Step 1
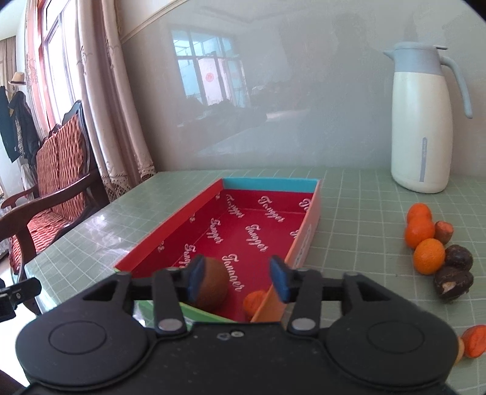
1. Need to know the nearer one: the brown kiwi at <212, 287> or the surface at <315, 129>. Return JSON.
{"result": "brown kiwi at <212, 287>"}
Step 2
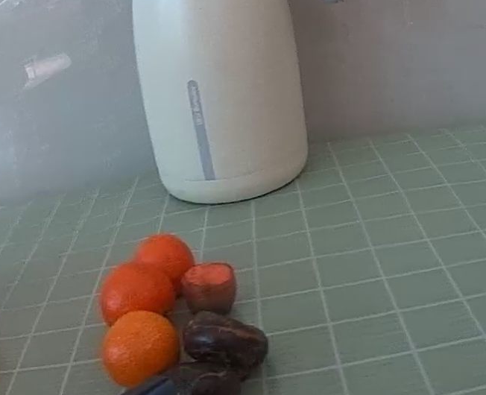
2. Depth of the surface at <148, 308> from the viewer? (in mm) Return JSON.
{"result_mm": 275}
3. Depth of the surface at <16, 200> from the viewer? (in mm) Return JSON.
{"result_mm": 568}
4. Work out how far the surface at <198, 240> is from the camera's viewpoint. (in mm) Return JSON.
{"result_mm": 388}
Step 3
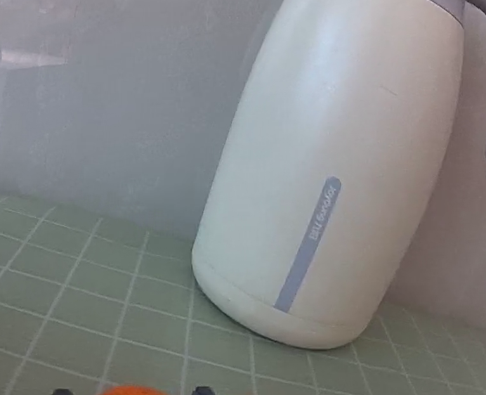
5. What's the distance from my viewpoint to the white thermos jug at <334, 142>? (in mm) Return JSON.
{"result_mm": 231}
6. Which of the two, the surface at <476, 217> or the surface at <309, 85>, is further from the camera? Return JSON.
{"result": "surface at <476, 217>"}
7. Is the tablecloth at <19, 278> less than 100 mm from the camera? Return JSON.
{"result": false}
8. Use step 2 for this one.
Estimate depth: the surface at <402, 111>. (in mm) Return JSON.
{"result_mm": 522}
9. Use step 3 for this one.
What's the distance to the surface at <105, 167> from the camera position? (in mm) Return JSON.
{"result_mm": 353}
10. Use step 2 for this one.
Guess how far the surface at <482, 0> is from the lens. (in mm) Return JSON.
{"result_mm": 477}
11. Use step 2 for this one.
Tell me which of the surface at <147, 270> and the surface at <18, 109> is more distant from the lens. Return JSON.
{"result": "surface at <18, 109>"}
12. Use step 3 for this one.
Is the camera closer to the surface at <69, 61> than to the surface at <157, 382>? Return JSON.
{"result": false}
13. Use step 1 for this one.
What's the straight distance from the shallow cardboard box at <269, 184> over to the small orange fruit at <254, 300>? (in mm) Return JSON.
{"result_mm": 198}
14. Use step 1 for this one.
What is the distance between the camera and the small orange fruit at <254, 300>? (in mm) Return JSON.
{"result_mm": 179}
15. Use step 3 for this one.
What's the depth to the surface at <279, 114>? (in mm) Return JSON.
{"result_mm": 242}
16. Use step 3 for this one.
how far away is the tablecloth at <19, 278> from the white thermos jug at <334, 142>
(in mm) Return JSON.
{"result_mm": 181}
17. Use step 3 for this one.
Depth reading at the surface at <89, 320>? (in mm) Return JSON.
{"result_mm": 222}
